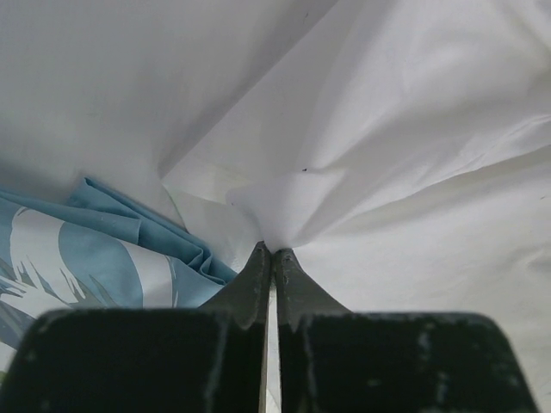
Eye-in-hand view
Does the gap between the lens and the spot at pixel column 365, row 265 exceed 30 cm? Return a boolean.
false

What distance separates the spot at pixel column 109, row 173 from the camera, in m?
0.189 m

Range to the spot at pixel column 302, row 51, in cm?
18.1 cm

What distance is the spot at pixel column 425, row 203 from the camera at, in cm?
20.9 cm

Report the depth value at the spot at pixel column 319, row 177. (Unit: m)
0.185 m

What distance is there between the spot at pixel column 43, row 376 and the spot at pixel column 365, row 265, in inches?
8.3 in

